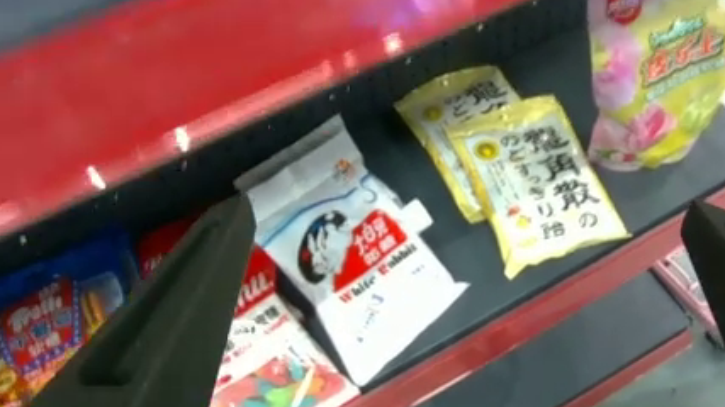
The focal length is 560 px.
1. i need the depth for the spot at pixel [421, 241]
A: 232.6 centimeters
B: 54.2 centimeters
C: 112.3 centimeters
D: 26.2 centimeters
B
2. i need the depth for the spot at pixel [459, 287]
A: 105.3 centimeters
B: 52.9 centimeters
B
3. i need the depth for the spot at pixel [150, 239]
A: 62.7 centimeters
B: 120.6 centimeters
C: 231.8 centimeters
A
